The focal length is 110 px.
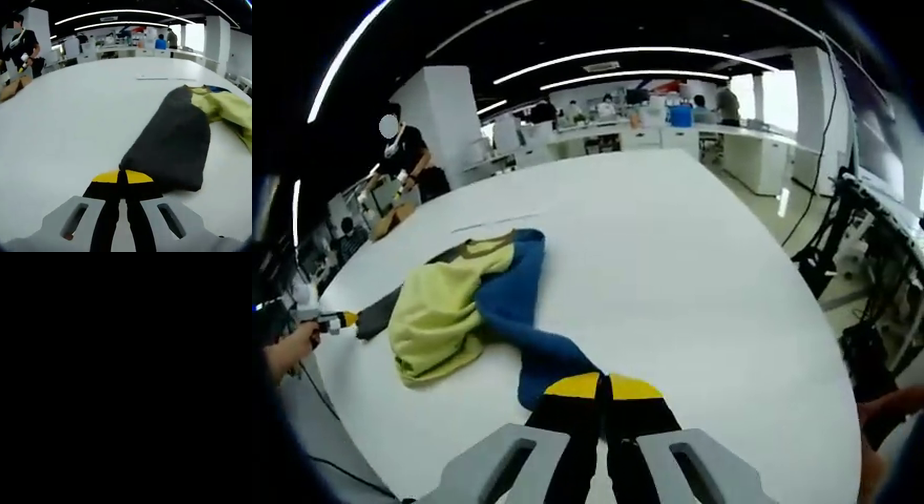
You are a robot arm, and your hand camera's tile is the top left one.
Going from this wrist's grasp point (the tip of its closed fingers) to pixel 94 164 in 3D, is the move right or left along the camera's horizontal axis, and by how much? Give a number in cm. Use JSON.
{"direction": "left", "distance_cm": 3.9}

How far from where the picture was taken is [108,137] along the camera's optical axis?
0.190 metres

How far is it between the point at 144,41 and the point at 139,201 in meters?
2.537

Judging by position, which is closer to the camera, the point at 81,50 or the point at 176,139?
the point at 176,139

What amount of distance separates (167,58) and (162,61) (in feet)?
0.753

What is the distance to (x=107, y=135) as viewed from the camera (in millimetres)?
195

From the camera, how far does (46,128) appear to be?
0.215m

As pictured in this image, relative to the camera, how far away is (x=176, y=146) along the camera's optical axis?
138mm

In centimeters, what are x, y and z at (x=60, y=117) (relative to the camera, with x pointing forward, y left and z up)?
(24.4, 16.3, 2.1)

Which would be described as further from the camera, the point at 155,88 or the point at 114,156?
the point at 155,88

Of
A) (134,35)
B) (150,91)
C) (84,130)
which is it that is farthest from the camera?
(134,35)

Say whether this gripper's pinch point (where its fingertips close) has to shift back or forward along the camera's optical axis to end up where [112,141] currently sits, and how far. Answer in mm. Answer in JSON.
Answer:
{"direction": "forward", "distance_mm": 59}

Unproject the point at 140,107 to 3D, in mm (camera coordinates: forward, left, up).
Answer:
(253, -33, 42)

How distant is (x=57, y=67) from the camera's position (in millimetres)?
1994

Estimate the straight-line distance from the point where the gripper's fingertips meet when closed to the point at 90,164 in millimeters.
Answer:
53

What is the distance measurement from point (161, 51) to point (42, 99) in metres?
2.398

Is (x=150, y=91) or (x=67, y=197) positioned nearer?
(x=67, y=197)

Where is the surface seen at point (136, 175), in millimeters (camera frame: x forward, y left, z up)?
(99, -10, -48)

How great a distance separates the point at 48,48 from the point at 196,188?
3217 millimetres

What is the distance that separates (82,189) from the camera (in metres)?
0.123

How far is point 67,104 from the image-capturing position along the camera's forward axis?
28.9cm

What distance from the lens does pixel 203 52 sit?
117.59 inches

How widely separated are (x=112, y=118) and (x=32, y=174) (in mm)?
194

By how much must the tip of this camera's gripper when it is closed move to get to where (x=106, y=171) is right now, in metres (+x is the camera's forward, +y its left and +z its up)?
(0.018, 0.019, -0.014)

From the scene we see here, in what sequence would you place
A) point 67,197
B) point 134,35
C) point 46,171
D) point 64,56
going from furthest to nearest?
point 134,35 > point 64,56 > point 46,171 > point 67,197

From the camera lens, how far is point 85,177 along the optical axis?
137mm

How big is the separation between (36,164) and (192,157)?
256 mm
